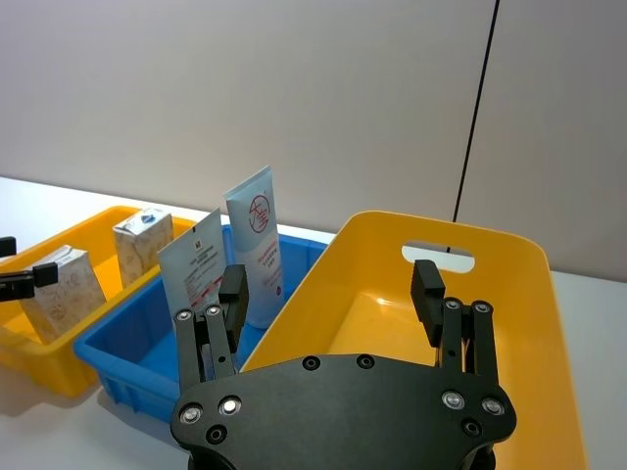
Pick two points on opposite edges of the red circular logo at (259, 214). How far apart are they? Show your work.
Actual size ~ 3.7 cm
Endpoints: (259, 195), (259, 232)
Apparent size = 232 - 195 = 37 px
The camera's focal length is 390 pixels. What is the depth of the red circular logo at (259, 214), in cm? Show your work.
Depth = focal length * actual size / apparent size = 390 * 3.7 / 37 = 39.0 cm
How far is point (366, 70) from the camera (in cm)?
51.9
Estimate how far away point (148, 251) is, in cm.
45.2
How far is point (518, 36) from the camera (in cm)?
45.0
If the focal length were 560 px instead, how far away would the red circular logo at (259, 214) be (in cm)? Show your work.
Depth = focal length * actual size / apparent size = 560 * 3.7 / 37 = 56.0 cm
